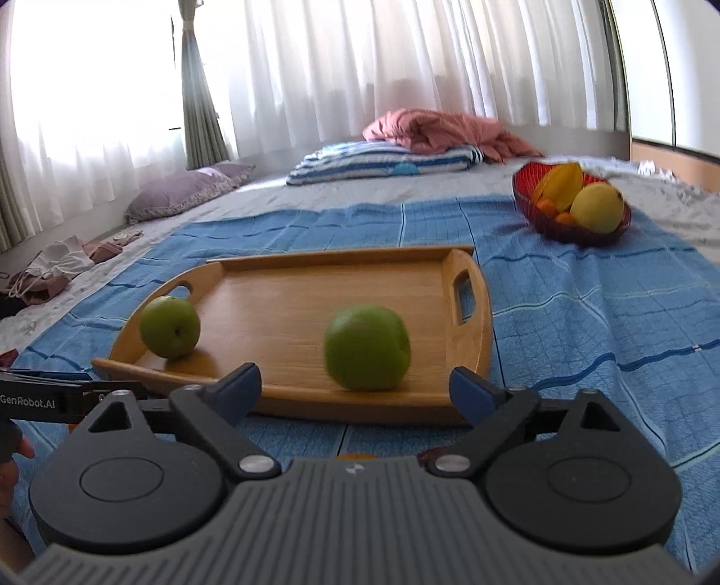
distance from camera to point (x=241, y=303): 14.5 inches
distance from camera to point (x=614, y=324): 9.4 inches
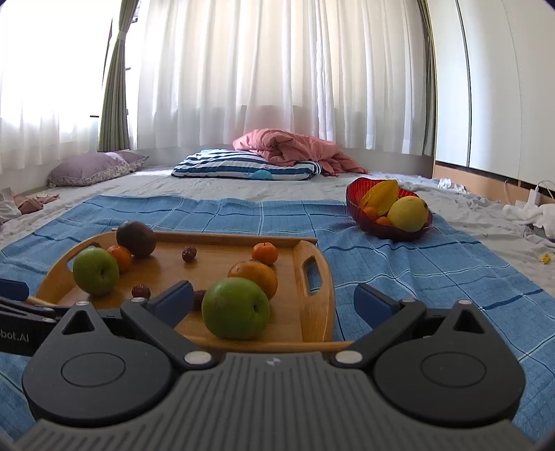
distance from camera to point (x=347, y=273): 13.7 inches
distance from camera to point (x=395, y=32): 54.6 inches
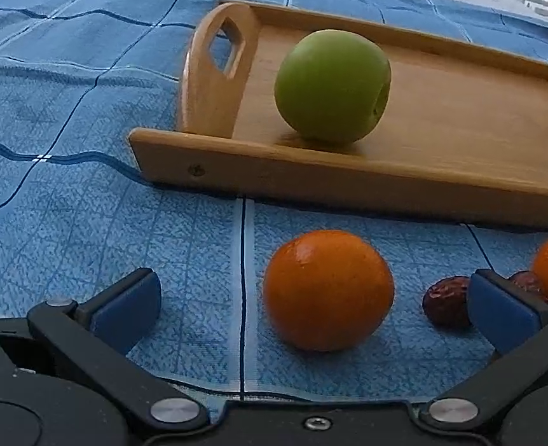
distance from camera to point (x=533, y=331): 3.6 inches
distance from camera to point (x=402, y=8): 21.5 inches
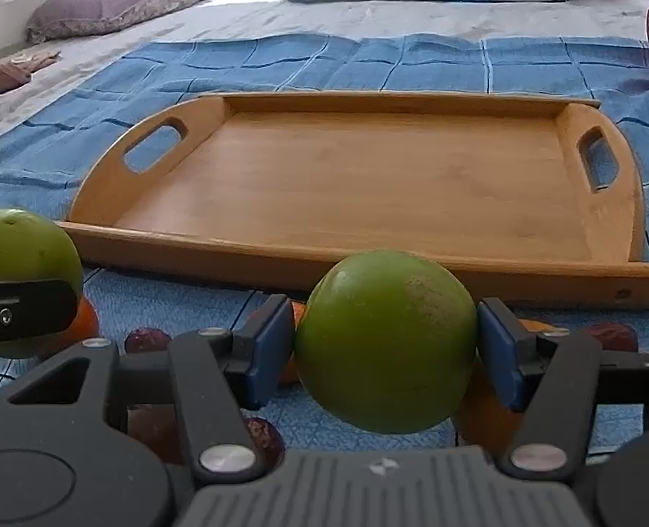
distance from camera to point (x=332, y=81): 21.7 inches
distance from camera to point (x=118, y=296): 11.3 inches
